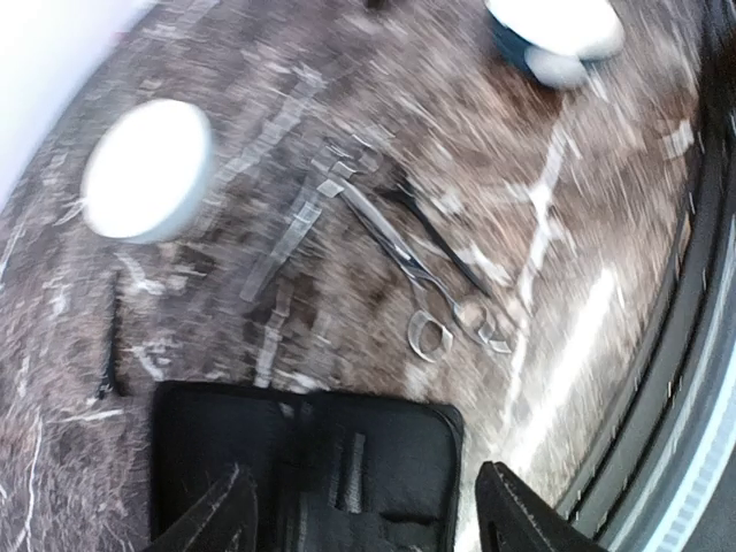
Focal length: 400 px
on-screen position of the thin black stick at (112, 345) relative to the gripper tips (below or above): above
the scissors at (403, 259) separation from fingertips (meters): 0.196
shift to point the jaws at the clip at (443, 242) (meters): 0.055 to the right and 0.000 up
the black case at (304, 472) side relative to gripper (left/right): left
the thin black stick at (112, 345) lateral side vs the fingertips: left
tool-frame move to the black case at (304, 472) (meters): 0.039 to the left, 0.129 down and 0.104 forward
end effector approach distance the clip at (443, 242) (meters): 0.193
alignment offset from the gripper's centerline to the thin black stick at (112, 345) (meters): 0.222 to the left and 0.090 down
